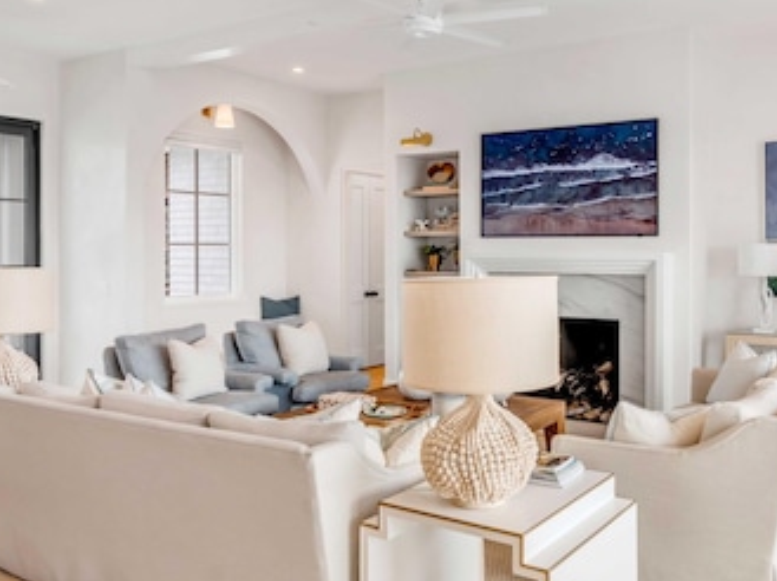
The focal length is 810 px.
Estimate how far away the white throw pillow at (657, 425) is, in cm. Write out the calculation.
Opposite edges: (607, 423), (704, 427)
True span ≈ 35.2 cm
Apparent span = √((704 − 607)² + (427 − 423)²) = 97 px
Depth = focal length × true span / apparent span = 810 × 35.2 / 97 = 293.9 cm
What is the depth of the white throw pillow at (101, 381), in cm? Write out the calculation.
Opposite edges: (84, 379), (126, 390)
True span ≈ 17.6 cm
Apparent span = √((126 − 84)² + (390 − 379)²) = 43 px
Depth = focal length × true span / apparent span = 810 × 17.6 / 43 = 331.5 cm
